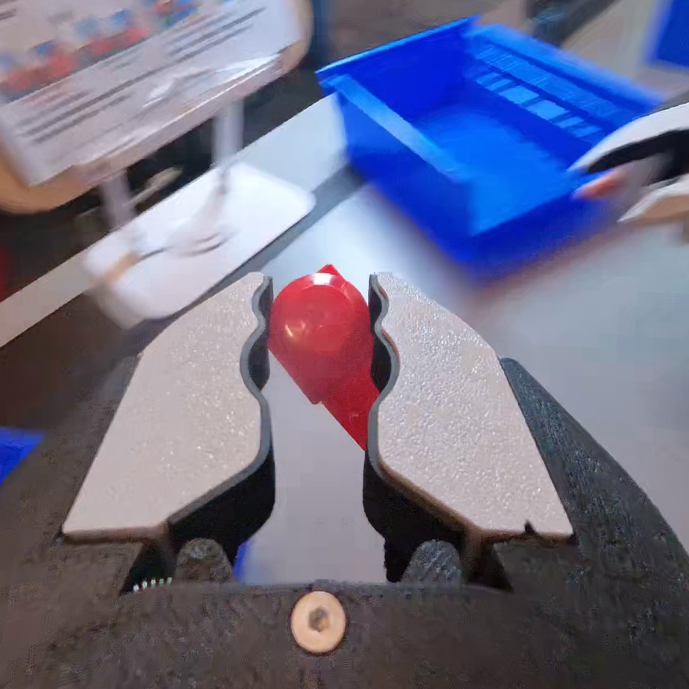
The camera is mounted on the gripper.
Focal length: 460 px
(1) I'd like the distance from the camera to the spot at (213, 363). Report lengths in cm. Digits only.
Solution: 9.2
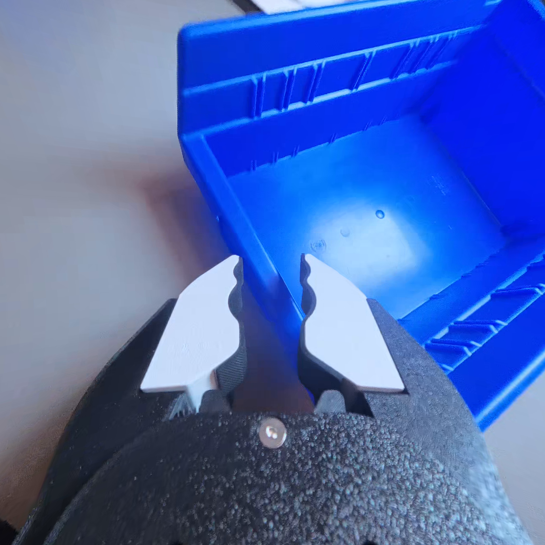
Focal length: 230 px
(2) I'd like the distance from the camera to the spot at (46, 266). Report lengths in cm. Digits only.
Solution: 16.6
